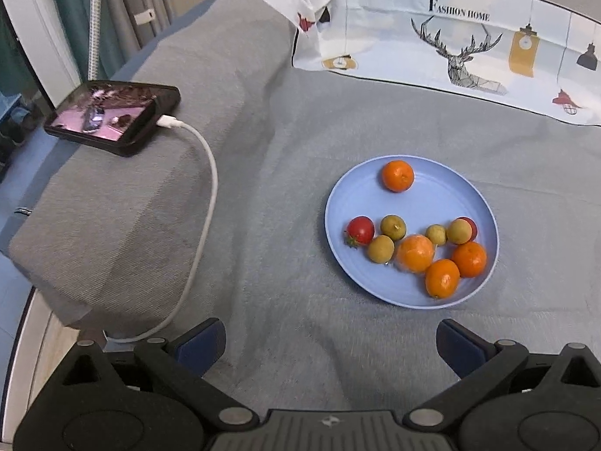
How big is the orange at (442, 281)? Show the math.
Real size: about 3.8 cm
Opposite edges: (442, 259), (442, 298)
Apparent size = 298 - 259 = 39 px
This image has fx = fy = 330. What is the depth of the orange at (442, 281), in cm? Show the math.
Distance from the camera = focal length * real size / apparent size = 330 * 3.8 / 39 = 32.2 cm
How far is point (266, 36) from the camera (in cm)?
36.3
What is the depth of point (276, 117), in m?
0.42
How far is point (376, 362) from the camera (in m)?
0.29
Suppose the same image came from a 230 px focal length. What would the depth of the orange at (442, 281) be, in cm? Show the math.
Distance from the camera = focal length * real size / apparent size = 230 * 3.8 / 39 = 22.4 cm
